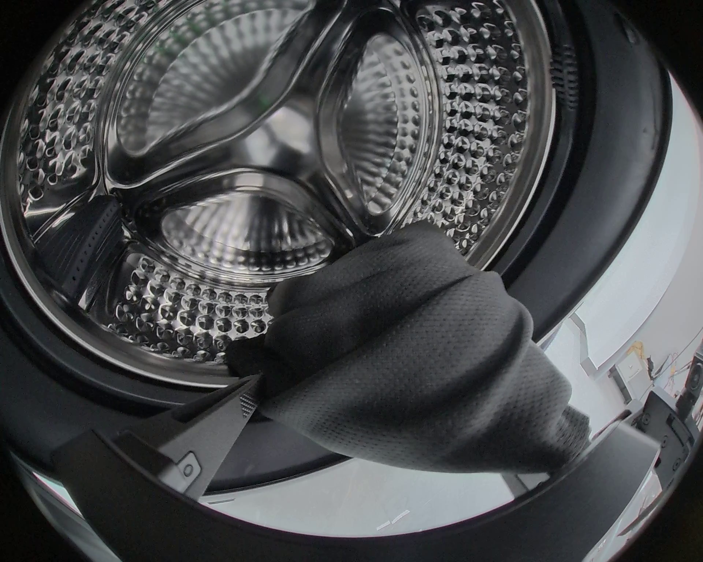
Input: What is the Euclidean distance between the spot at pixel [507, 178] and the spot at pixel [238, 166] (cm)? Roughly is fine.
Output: About 38 centimeters
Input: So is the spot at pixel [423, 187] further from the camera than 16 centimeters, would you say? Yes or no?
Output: Yes
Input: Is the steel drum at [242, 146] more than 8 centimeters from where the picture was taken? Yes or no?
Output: Yes
